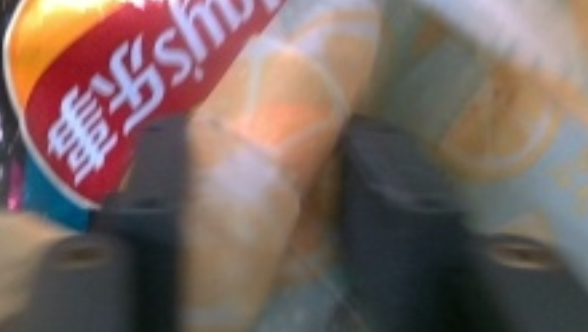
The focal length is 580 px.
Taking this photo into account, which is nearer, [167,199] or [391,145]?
[167,199]

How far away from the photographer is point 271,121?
0.273ft

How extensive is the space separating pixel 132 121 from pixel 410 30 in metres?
0.052

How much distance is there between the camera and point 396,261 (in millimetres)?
73

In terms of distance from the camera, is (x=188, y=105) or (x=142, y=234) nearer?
(x=142, y=234)

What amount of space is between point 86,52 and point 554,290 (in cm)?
8.2

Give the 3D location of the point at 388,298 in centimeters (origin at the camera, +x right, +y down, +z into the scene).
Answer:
(1.1, 1.6, 7.5)

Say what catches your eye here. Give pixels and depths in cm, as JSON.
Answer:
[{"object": "cloth bag", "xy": [249, 137], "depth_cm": 8.1}]

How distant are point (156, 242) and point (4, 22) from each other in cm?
6.4

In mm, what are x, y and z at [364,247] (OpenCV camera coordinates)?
(9, 11, 81)

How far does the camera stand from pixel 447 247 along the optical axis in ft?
0.238

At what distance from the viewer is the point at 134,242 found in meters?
0.065

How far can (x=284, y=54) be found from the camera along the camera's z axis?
88 millimetres

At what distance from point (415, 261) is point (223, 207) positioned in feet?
0.079

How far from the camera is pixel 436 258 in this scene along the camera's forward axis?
0.238 ft

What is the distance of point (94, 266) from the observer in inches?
2.35

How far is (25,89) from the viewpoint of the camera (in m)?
0.101

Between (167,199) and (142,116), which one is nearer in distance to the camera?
(167,199)
